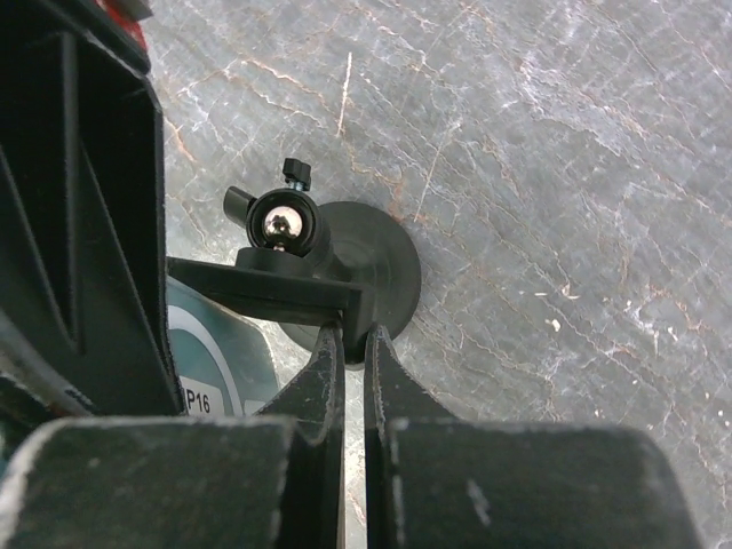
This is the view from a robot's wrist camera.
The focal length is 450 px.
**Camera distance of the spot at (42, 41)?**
Approximately 6.8cm.

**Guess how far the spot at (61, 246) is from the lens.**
The camera is 6.8cm from the spot at (61, 246).

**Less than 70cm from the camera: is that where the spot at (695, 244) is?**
Yes

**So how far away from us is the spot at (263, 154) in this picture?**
That's 34.8cm.

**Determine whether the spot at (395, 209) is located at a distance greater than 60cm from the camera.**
No

